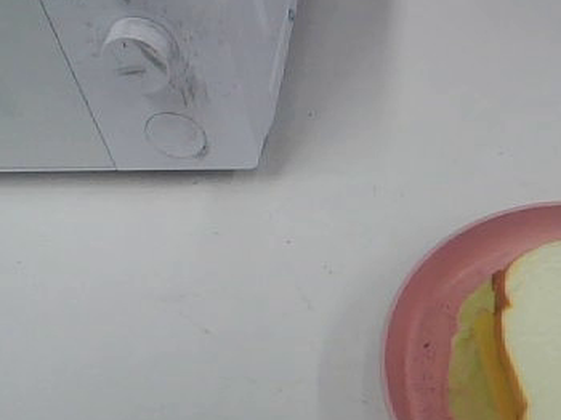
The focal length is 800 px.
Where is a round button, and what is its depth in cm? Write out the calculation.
Location: (175, 133)
Opposite edges: (146, 135), (204, 135)
Size in pixels = 204 - 146 = 58 px
True size ≈ 3.5 cm
Depth = focal length × true size / size in pixels = 800 × 3.5 / 58 = 48.3 cm
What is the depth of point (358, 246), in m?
0.490
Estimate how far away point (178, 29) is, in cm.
43.1
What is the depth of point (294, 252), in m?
0.490
